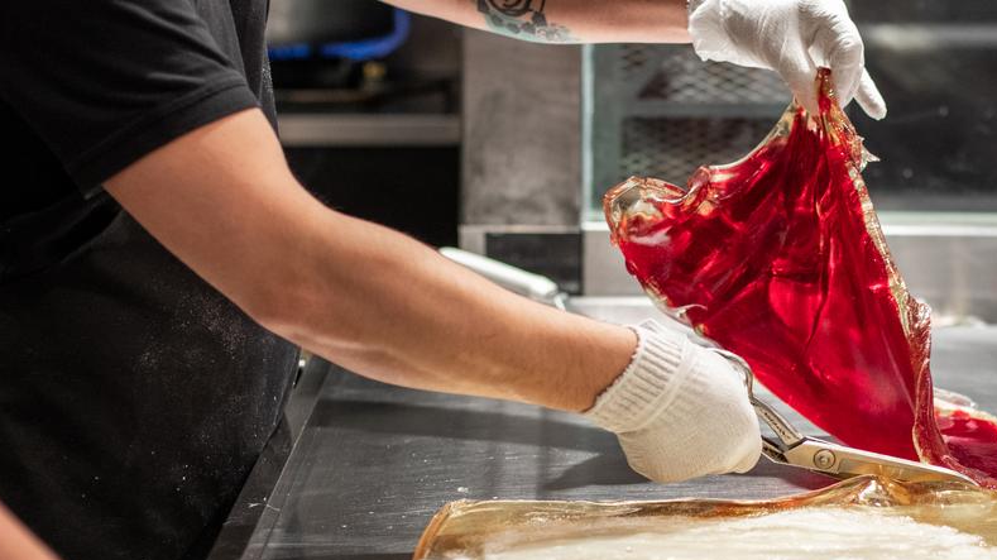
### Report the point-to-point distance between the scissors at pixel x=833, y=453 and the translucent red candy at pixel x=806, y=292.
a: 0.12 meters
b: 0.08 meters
a

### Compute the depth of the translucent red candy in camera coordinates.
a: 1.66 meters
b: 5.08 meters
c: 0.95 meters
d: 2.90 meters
a

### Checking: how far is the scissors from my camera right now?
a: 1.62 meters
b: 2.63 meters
a

